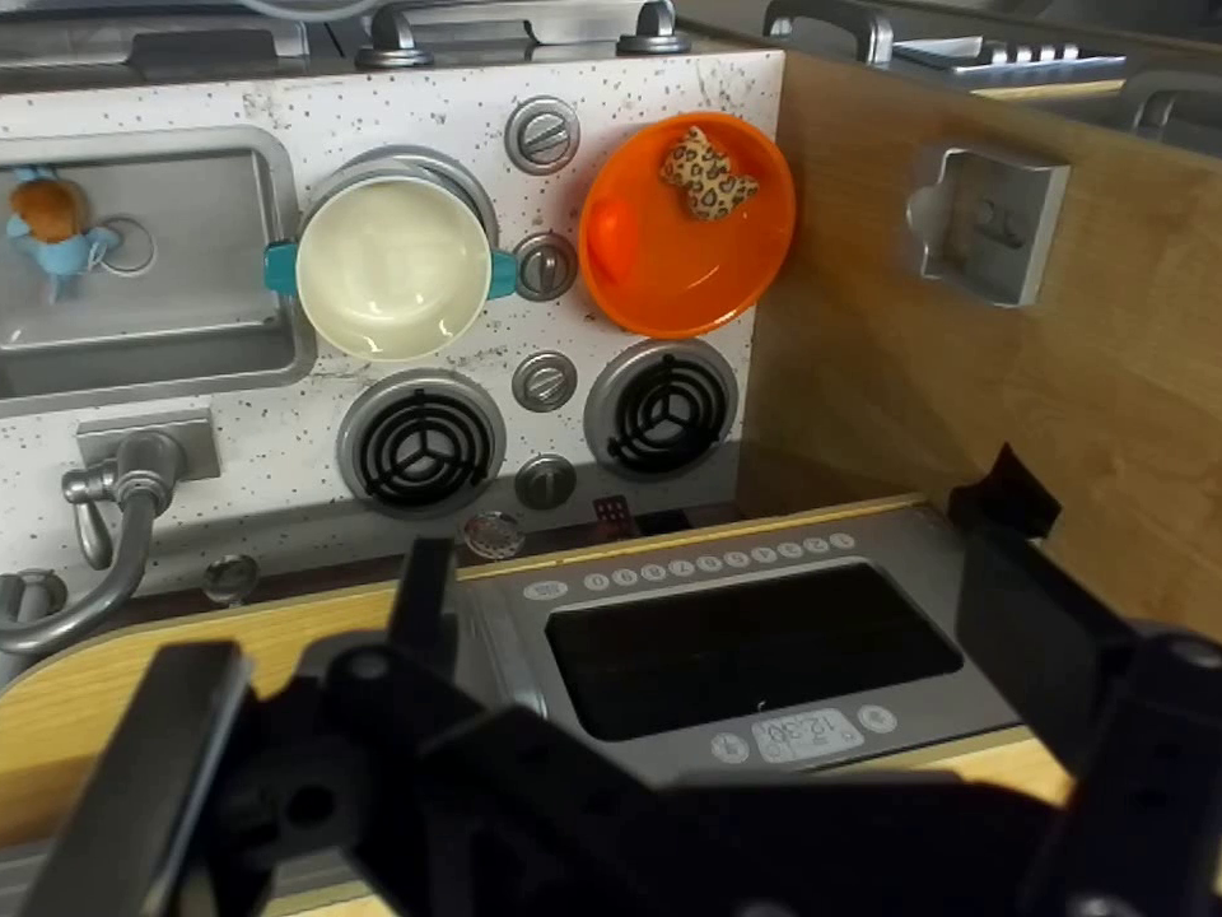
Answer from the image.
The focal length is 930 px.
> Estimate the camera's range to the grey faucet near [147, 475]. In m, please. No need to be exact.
approx. 0.65 m
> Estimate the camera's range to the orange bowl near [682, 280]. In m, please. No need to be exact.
approx. 0.71 m
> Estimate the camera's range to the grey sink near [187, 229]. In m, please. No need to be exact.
approx. 0.68 m
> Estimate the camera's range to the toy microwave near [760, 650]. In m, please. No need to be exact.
approx. 0.49 m
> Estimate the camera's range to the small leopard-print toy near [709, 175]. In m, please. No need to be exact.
approx. 0.67 m
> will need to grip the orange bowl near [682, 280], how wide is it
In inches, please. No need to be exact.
approx. 6 in
